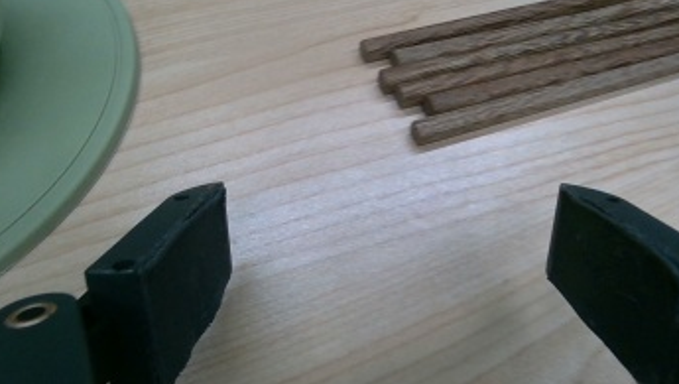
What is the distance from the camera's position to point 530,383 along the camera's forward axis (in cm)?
10.1

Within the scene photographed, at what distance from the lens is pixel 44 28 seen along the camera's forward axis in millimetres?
139

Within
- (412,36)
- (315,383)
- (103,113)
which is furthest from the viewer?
(412,36)

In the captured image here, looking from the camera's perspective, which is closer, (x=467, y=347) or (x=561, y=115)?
(x=467, y=347)

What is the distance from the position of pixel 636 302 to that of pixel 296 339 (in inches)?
2.76

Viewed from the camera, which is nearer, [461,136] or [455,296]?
[455,296]

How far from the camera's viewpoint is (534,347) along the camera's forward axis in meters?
0.10

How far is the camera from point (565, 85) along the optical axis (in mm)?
141

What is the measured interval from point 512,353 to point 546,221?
3.9cm

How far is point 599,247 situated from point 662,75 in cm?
11.6

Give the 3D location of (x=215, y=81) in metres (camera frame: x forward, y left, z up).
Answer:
(0.139, 0.040, 0.036)

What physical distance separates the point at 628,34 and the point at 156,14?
17.5 cm

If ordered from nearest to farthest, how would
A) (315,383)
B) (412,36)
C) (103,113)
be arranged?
(315,383)
(103,113)
(412,36)

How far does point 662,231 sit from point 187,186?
0.11m

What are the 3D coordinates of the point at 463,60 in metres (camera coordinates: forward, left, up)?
(0.141, -0.042, 0.044)

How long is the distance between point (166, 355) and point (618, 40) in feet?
0.57

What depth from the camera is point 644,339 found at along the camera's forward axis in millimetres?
67

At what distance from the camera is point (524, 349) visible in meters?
0.10

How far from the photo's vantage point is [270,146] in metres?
0.13

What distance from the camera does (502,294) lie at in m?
0.11

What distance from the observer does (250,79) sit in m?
0.14

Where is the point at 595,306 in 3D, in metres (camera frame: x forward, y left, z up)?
(0.078, -0.047, -0.021)
